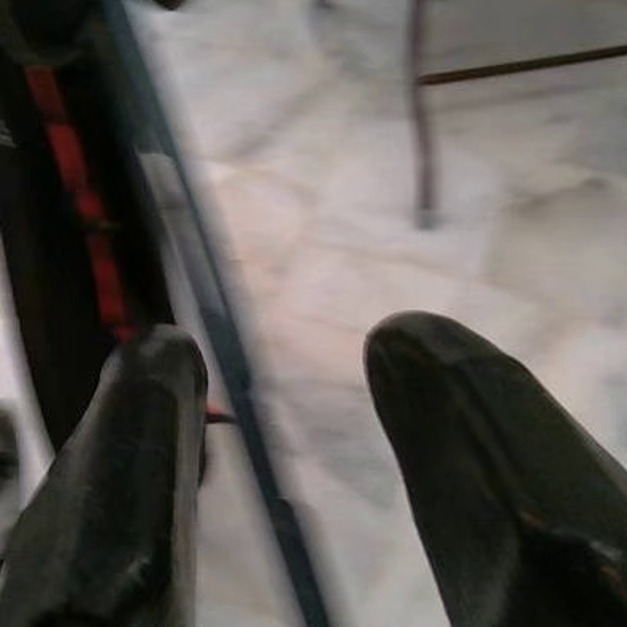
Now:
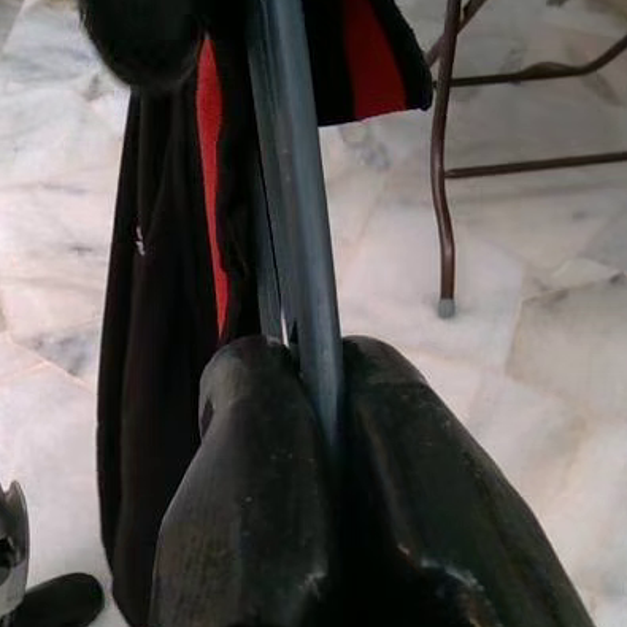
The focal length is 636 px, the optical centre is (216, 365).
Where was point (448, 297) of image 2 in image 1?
[426, 208]
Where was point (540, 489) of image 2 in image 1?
hidden
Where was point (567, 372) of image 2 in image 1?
[544, 276]
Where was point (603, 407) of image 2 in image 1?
[578, 308]
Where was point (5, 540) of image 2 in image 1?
out of view
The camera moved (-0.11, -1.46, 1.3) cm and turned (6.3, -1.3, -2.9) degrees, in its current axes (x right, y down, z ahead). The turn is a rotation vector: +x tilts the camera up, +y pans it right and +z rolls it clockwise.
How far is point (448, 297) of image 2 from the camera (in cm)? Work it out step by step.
Match in image 1: (426, 208)
Lens distortion: small
Without the rotation = (426, 208) rotated by (-6.3, 1.3, 2.9) degrees = (444, 291)
Parallax in y = 291 - 297 = -6 px, too small to triangulate
Depth by eye: about 98.8 cm
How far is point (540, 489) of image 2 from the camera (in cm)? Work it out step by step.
Match in image 1: hidden, so can't triangulate
Depth by eye: about 84.9 cm
